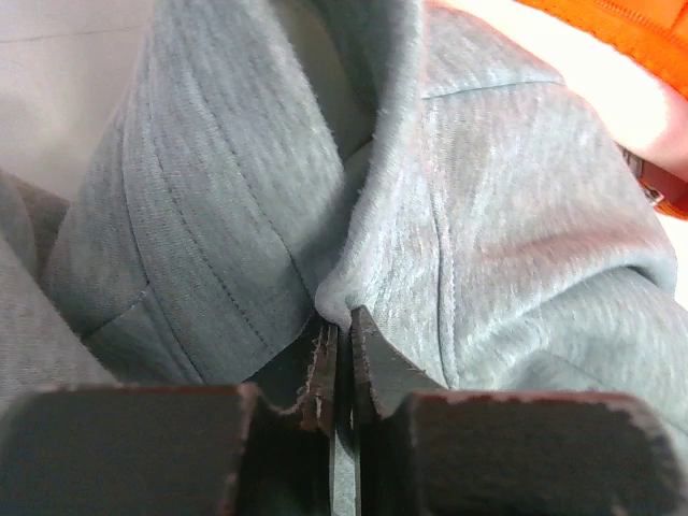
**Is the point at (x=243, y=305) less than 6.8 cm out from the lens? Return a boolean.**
False

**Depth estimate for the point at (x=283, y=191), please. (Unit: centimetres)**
11.9 cm.

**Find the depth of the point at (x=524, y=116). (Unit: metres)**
0.166 m.

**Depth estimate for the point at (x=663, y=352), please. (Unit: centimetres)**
17.5 cm.

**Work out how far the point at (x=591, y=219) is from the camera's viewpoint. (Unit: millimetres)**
176 mm.

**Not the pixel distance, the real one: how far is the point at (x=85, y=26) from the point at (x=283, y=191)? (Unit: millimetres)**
98 mm.

